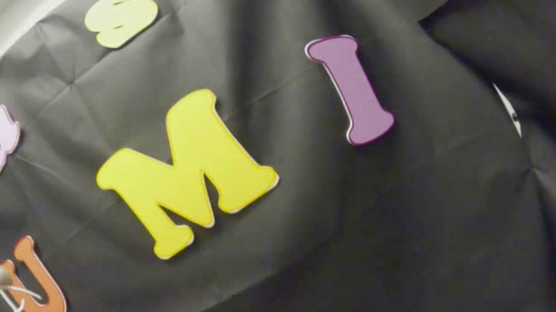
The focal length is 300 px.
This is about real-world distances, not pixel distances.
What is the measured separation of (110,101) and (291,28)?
0.472 meters

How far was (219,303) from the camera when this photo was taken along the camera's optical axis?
553 mm

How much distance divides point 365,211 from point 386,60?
407 mm

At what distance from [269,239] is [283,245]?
0.113 feet

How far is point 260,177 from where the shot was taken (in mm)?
593

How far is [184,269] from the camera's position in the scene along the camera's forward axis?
1.856ft

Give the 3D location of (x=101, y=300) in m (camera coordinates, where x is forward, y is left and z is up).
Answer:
(0.529, 0.438, -0.384)

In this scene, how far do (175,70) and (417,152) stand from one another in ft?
1.954

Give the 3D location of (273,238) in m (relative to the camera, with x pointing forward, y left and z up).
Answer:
(0.578, 0.007, -0.194)

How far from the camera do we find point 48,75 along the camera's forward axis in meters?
0.630

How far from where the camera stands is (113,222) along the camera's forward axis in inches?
22.92

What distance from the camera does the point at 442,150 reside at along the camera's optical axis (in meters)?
0.616

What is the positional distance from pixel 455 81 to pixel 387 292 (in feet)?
2.034

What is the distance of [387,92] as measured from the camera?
0.627 meters

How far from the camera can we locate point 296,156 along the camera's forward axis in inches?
23.61

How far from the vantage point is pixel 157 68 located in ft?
2.084

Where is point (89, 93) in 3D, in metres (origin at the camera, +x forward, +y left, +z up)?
(0.628, 0.475, 0.218)

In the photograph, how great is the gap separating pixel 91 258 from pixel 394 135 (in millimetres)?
794
